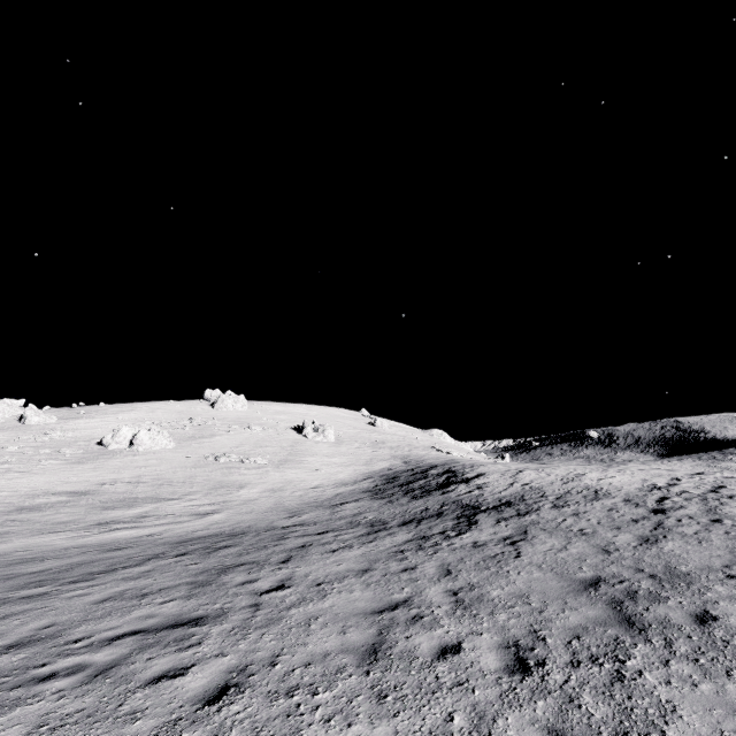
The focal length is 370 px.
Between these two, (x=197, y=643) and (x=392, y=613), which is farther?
(x=392, y=613)

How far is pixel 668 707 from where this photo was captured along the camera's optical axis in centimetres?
408

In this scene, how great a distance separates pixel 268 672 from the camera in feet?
17.4

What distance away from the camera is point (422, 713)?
14.1ft

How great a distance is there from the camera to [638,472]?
22.3 metres

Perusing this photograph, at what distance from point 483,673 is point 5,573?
588 inches

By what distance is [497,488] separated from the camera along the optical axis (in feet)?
69.4

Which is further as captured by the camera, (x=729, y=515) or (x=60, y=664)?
(x=729, y=515)

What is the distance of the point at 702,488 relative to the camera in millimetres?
15883

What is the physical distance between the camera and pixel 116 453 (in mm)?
39375

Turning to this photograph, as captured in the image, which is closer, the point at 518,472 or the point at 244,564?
the point at 244,564

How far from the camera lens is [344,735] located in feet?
13.2

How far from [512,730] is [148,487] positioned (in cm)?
3230

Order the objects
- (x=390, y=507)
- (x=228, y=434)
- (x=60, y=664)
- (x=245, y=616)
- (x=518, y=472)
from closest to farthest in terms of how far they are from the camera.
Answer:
(x=60, y=664)
(x=245, y=616)
(x=390, y=507)
(x=518, y=472)
(x=228, y=434)

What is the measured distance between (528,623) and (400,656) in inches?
91.7

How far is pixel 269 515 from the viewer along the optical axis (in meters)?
20.7

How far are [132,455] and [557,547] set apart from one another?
138 feet

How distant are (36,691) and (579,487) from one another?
2041 centimetres

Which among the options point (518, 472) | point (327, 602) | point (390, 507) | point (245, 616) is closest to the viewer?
point (245, 616)

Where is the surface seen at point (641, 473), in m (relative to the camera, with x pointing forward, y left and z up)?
(21.77, -16.15, -6.22)

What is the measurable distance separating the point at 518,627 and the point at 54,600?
1052 centimetres

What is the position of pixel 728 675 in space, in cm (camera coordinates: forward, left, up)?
(449, -440, -376)

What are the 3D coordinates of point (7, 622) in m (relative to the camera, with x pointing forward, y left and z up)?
(7.70, 7.54, -5.33)
